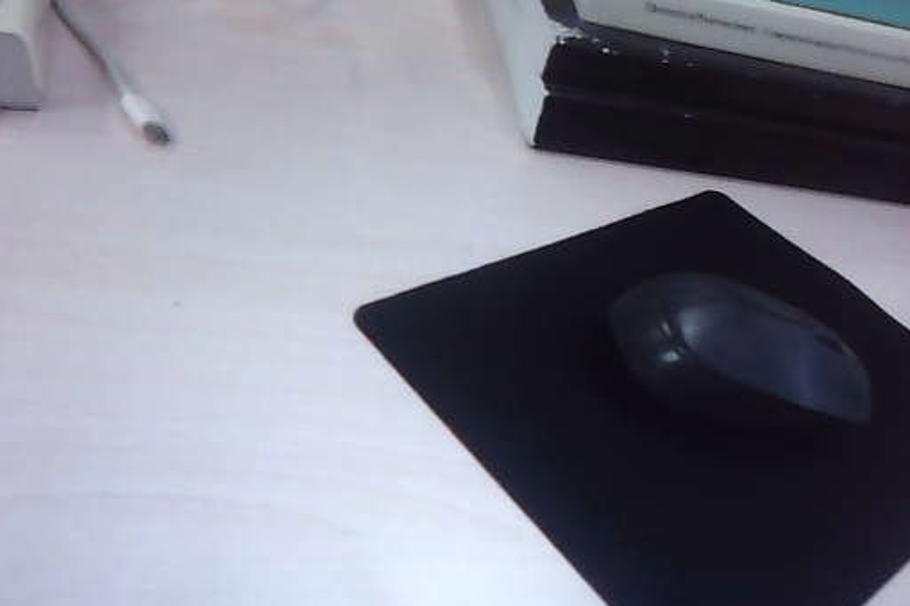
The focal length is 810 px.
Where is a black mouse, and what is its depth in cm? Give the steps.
Location: (730, 354)
Edge pixels: (609, 322), (869, 387)
Span in pixels = sqrt((869 - 609)^2 + (387 - 322)^2) = 268 px
Real span: about 9.5 cm
Distance = focal length * real span / span in pixels = 810 * 9.5 / 268 = 28.7 cm
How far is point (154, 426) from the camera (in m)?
0.238
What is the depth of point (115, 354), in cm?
25.2
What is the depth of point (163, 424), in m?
0.239
